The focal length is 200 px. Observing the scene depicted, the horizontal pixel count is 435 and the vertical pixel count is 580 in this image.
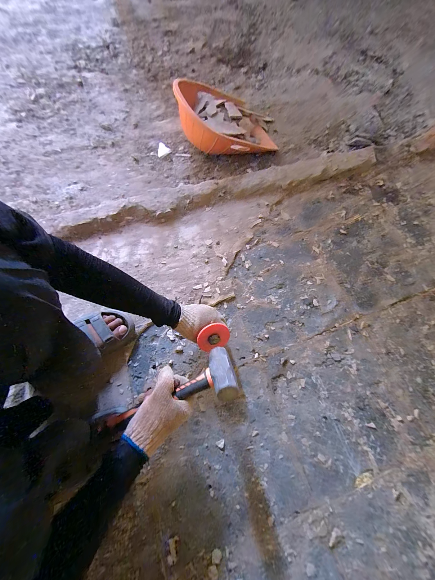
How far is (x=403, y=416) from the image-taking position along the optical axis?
1.676ft

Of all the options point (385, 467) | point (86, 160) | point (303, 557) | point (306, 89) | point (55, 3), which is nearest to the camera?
point (303, 557)

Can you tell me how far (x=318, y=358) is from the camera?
21.98 inches

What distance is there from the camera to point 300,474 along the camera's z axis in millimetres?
463

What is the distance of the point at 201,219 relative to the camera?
721 millimetres

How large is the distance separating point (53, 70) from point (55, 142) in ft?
1.734

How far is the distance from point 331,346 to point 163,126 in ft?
3.641

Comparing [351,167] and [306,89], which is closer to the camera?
[351,167]

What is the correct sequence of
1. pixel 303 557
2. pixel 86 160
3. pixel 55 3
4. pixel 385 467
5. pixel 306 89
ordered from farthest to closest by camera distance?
1. pixel 55 3
2. pixel 306 89
3. pixel 86 160
4. pixel 385 467
5. pixel 303 557

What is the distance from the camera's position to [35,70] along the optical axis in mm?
979

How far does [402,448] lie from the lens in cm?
48.4

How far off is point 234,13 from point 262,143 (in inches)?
48.98

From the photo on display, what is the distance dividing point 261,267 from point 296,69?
4.356 ft

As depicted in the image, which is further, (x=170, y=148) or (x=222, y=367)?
(x=170, y=148)

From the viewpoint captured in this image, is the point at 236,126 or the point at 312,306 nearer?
the point at 312,306

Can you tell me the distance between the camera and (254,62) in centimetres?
117.7

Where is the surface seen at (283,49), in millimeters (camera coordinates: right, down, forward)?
(401, -1464, 1239)

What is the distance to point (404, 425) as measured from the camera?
1.648 ft

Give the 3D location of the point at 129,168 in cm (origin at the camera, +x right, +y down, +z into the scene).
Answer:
(-35.3, -48.9, 81.5)

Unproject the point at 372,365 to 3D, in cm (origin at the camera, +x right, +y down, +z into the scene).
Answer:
(42.4, 20.5, 55.5)

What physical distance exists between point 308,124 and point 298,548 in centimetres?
145.8

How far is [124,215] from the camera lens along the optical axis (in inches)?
26.99

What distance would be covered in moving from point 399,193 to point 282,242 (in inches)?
21.07
